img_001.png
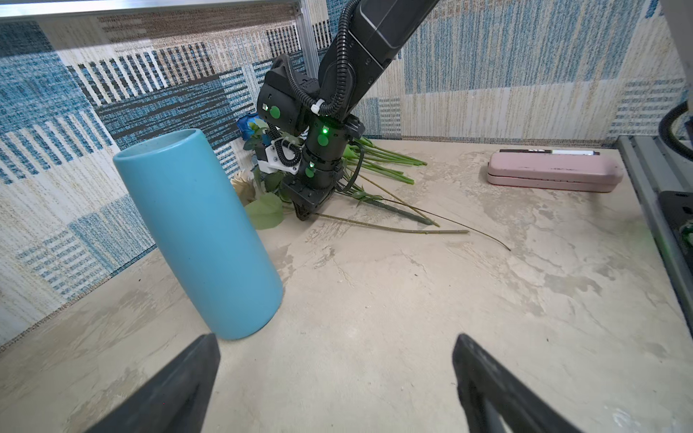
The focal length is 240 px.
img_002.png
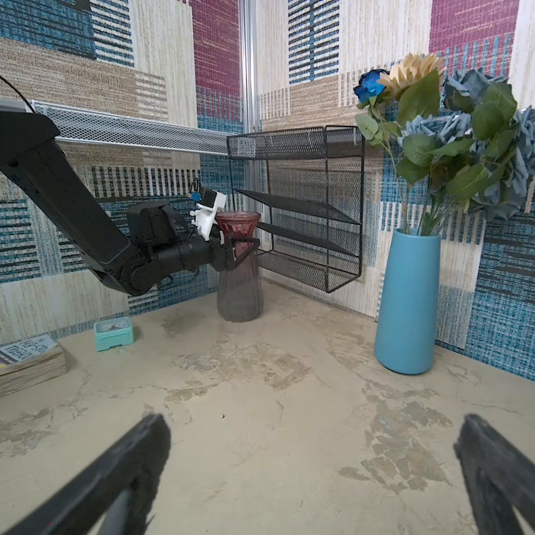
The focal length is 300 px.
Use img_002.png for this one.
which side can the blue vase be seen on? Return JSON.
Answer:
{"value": "right"}
